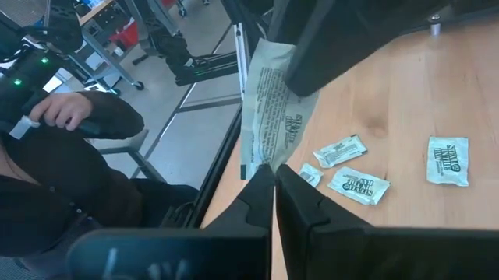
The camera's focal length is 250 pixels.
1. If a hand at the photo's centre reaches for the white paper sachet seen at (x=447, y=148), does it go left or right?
right
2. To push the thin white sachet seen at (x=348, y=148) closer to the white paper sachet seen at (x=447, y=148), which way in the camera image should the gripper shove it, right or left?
right
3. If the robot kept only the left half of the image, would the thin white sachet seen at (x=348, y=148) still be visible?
no
